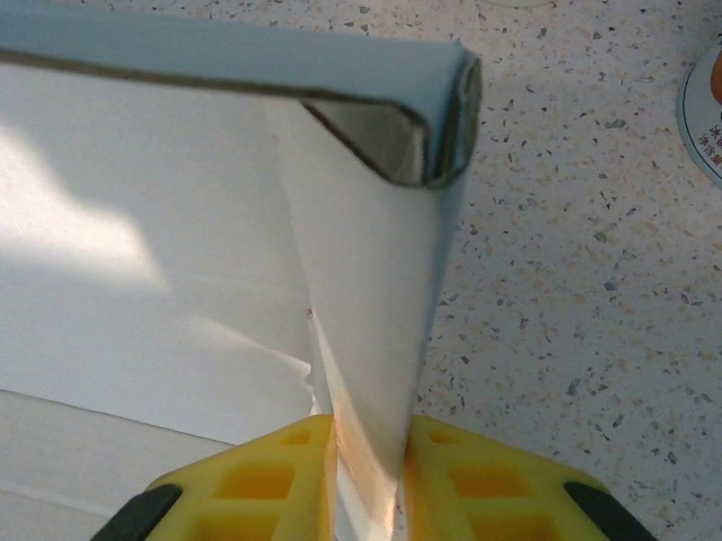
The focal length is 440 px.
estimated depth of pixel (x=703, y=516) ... 5.1 inches.
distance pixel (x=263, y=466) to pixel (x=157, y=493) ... 0.6 inches.
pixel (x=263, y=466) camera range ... 2.8 inches.
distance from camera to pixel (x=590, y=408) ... 5.5 inches.
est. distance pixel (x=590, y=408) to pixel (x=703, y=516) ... 1.6 inches.
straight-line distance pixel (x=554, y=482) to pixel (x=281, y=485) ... 1.6 inches.
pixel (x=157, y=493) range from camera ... 2.4 inches.
